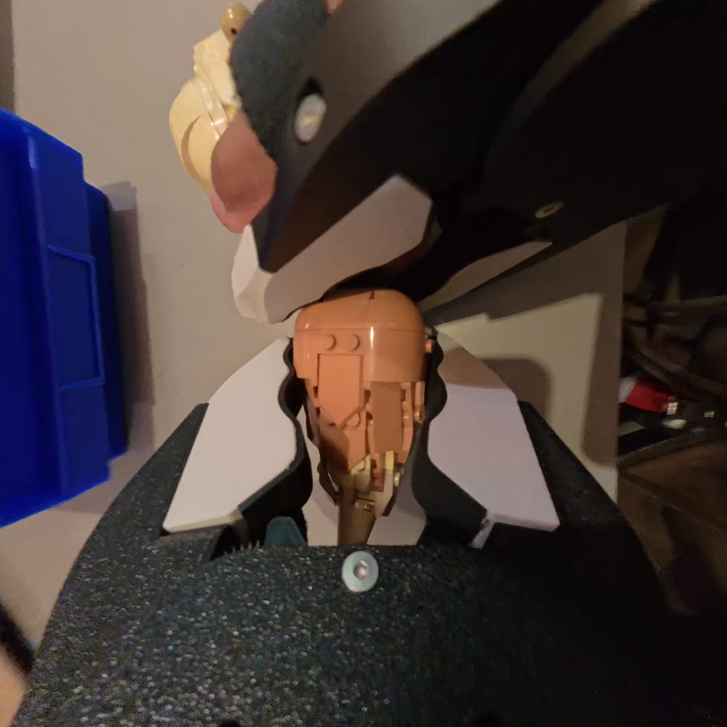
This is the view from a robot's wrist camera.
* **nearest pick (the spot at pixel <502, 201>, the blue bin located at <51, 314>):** spot at pixel <502, 201>
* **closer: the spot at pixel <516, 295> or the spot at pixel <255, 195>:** spot at pixel <255, 195>
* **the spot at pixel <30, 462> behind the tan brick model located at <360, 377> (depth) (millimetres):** 65
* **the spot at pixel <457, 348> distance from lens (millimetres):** 118
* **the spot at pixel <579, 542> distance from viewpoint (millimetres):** 57
